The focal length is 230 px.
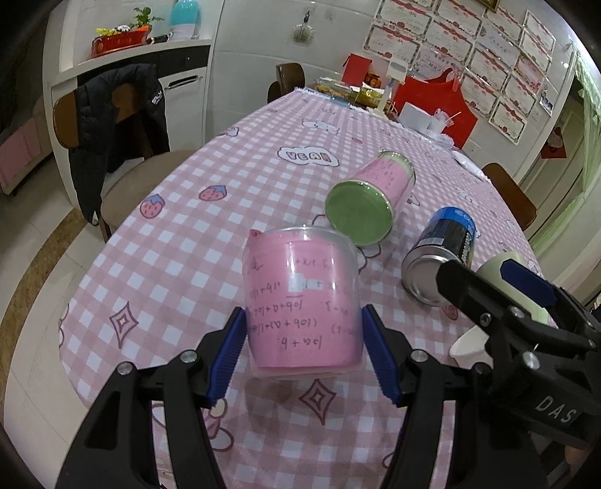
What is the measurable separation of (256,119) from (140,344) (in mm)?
388

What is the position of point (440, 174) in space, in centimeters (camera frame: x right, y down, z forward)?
(33.2, -18.6, 46.6)

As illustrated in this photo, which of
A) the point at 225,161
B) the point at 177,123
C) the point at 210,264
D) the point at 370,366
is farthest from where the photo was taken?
the point at 177,123

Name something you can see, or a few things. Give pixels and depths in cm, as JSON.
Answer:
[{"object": "pink cup", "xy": [302, 301], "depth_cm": 9.4}, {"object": "pink checked tablecloth", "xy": [188, 241], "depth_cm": 17.9}]

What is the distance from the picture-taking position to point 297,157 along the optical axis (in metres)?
0.314

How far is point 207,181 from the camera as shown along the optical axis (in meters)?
0.233

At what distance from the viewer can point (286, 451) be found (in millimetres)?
102

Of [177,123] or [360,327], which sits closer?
[360,327]

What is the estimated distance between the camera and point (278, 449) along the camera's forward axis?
0.335 feet

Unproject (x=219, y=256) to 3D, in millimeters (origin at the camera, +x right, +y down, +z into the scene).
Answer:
(-67, 4, 179)

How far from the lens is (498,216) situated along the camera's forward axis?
0.456 meters

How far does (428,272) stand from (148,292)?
0.223 meters

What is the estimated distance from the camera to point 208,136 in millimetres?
1355

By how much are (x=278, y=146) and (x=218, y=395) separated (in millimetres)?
328

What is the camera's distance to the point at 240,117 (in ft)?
4.024

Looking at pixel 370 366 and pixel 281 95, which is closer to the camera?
pixel 370 366

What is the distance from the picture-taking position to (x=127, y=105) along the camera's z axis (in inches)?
20.06

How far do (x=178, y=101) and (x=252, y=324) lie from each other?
1.343 metres
